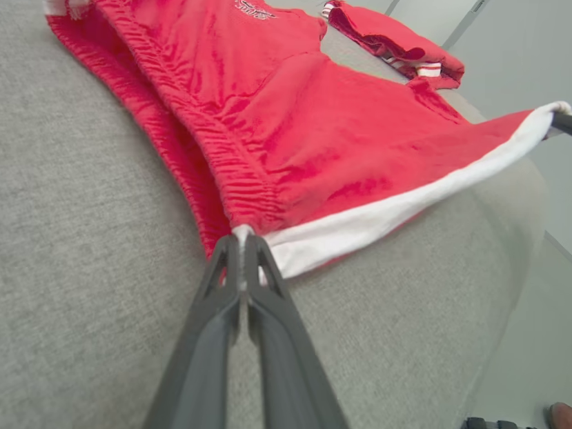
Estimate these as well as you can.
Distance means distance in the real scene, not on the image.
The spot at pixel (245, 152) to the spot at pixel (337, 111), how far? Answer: 4.6 inches.
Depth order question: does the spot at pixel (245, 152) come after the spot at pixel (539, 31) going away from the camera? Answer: No.
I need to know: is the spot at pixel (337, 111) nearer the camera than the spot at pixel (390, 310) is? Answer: No.
